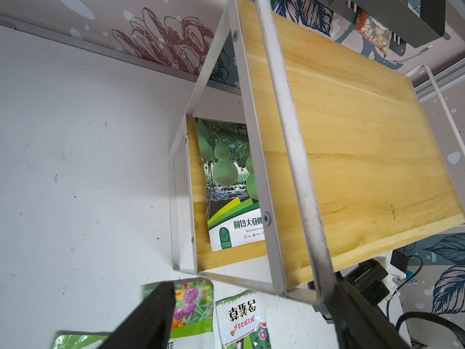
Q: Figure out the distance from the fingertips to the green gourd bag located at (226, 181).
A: It's 21.4 cm.
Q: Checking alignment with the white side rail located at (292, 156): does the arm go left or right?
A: That's right.
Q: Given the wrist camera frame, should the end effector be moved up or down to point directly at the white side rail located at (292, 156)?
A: Up, in the image.
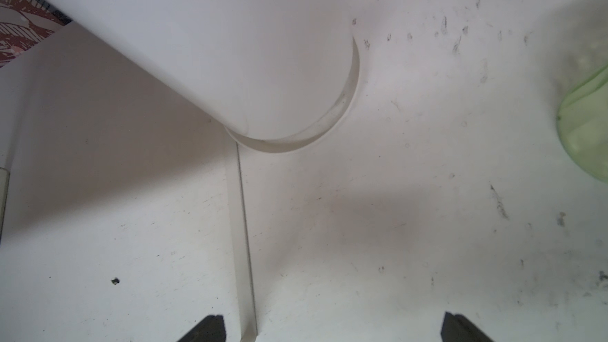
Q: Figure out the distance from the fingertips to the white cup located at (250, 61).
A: It's 10.5 cm.
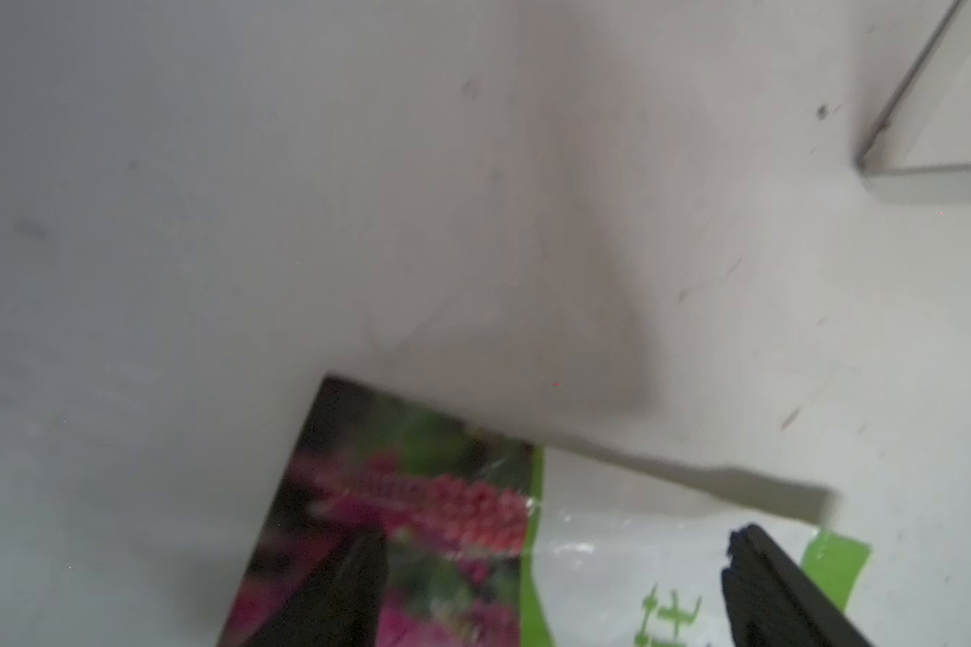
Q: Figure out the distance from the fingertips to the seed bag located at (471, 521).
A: It's 1.8 cm.
